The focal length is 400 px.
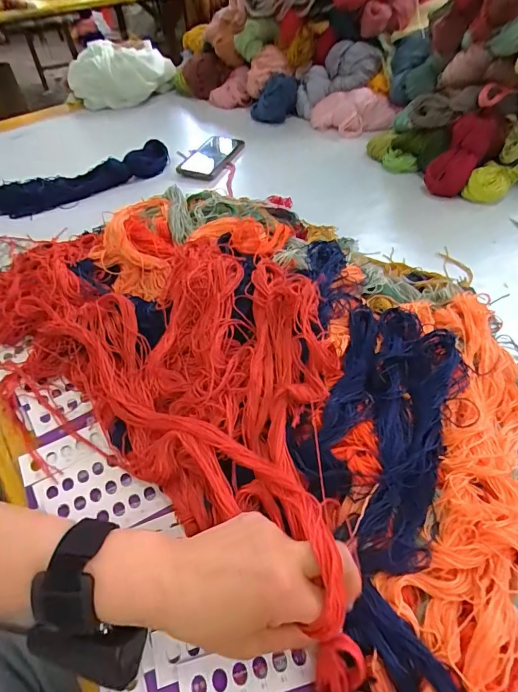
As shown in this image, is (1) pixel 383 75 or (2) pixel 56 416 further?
(1) pixel 383 75

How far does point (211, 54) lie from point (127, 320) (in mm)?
906

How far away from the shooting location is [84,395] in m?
0.41

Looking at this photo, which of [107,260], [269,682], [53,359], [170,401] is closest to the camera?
[269,682]

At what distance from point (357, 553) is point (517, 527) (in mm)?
113

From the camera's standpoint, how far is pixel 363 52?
0.82 m

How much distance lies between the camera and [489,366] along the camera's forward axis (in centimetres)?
37.5

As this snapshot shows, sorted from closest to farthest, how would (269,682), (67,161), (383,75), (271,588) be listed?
(271,588) → (269,682) → (383,75) → (67,161)

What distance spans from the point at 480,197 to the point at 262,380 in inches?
20.44

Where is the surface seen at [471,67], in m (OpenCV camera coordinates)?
(0.344, -0.448, 0.652)

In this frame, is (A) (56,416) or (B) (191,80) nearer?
(A) (56,416)

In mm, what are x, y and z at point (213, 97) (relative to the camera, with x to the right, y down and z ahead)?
(-108, -592, 964)

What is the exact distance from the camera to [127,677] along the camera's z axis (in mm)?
247

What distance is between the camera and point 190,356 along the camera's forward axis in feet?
1.24

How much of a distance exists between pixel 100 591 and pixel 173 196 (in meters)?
0.44

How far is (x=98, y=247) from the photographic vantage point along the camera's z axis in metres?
0.51

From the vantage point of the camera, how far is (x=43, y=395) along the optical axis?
16.16 inches

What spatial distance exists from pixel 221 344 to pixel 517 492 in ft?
0.85

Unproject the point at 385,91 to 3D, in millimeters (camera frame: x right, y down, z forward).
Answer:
(264, -528, 839)

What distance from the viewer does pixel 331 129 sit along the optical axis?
851 mm

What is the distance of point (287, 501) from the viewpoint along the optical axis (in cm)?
28.4

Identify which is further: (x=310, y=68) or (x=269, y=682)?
(x=310, y=68)

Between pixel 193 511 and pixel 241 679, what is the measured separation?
11.2 cm
